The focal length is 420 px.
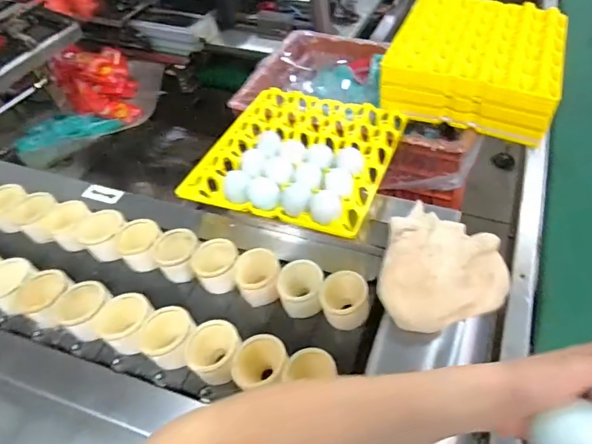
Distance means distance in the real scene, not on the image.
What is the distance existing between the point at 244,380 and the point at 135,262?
25.5 centimetres

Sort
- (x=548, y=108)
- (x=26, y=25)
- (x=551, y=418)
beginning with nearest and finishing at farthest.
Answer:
(x=551, y=418)
(x=548, y=108)
(x=26, y=25)

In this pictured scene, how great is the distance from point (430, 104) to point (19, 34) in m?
1.197

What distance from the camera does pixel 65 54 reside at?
1554mm

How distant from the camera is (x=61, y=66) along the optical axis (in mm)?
1557

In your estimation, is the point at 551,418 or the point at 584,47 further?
the point at 584,47

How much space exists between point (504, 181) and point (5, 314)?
1885mm

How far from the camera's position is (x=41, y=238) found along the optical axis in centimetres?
73.6

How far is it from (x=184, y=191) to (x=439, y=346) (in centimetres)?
44.9

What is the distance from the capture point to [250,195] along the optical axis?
62.8 cm

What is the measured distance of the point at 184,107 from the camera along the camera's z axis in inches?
88.82

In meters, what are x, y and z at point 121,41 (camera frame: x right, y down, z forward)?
(-0.612, -0.655, 1.644)

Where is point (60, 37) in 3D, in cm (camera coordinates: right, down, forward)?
(-67.8, -55.0, 138.0)

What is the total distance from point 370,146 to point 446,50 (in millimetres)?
229

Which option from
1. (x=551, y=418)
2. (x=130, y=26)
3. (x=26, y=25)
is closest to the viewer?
(x=551, y=418)

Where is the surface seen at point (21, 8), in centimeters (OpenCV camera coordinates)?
(-77.6, -62.4, 136.9)

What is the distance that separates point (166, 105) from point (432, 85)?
1.810m

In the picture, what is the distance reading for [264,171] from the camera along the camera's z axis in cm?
66.3

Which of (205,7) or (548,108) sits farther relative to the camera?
(205,7)

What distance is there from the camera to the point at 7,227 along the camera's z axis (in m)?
0.756

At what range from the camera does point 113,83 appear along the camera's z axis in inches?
64.59

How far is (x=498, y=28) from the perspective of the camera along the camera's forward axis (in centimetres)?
70.6

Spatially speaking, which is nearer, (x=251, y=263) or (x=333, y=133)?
(x=251, y=263)
